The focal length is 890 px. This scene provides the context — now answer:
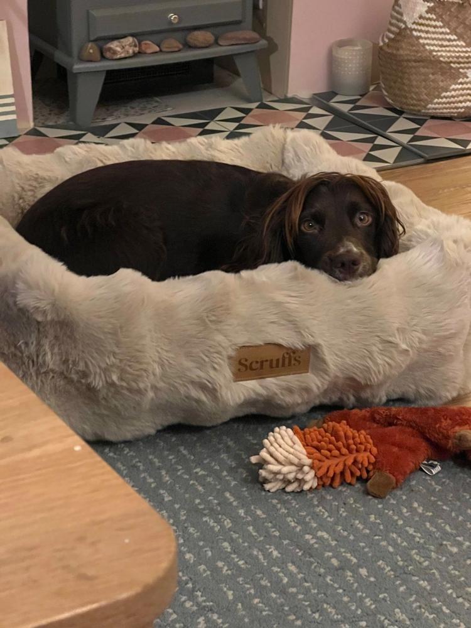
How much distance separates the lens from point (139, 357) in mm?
1484

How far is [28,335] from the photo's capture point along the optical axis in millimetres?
1484

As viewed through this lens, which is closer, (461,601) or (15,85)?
(461,601)

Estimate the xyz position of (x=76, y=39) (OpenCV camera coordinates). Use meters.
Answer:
(-0.56, -0.97, 3.14)

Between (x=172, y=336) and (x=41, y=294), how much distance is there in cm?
23

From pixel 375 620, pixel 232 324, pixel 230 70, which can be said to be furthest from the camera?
pixel 230 70

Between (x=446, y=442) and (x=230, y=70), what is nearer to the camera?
(x=446, y=442)

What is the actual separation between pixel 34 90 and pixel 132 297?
8.04ft

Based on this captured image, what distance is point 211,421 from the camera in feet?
5.27

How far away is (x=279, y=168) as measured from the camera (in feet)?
7.61

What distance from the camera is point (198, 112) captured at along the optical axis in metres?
3.48

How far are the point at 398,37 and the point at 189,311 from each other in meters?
2.25

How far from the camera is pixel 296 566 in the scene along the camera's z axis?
4.30 feet

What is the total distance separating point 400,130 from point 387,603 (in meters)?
2.37

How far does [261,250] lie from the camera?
5.67 ft

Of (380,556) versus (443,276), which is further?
(443,276)

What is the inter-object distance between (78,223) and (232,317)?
0.41 m

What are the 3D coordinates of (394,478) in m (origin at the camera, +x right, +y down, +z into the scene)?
(0.26, 0.27, 1.47)

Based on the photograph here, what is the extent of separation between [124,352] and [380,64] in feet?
8.00

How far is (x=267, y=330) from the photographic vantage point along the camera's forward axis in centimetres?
155

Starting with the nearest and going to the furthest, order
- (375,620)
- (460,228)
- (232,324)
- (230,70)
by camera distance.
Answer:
(375,620), (232,324), (460,228), (230,70)

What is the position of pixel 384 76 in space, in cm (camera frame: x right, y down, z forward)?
(59, -94, 353)

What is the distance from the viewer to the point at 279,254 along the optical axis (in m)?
1.74
